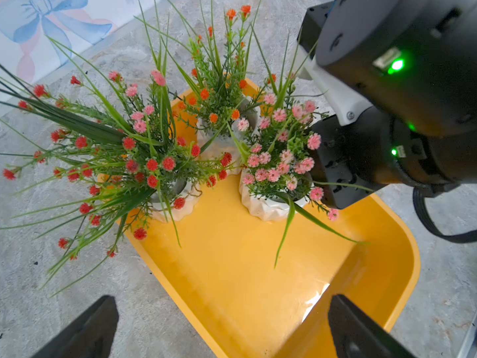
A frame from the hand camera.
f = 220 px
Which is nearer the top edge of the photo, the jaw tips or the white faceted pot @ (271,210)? The white faceted pot @ (271,210)
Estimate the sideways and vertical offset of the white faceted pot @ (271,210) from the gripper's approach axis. 6.1cm to the right; 7.4cm down
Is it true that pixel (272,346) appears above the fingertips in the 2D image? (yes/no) No
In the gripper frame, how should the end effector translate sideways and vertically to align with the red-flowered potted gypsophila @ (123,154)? 8.3cm to the left; 2.1cm up
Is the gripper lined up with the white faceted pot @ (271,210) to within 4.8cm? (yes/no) No
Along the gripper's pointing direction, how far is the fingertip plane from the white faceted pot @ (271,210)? 17.0cm
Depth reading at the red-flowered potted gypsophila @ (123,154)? 18.6cm
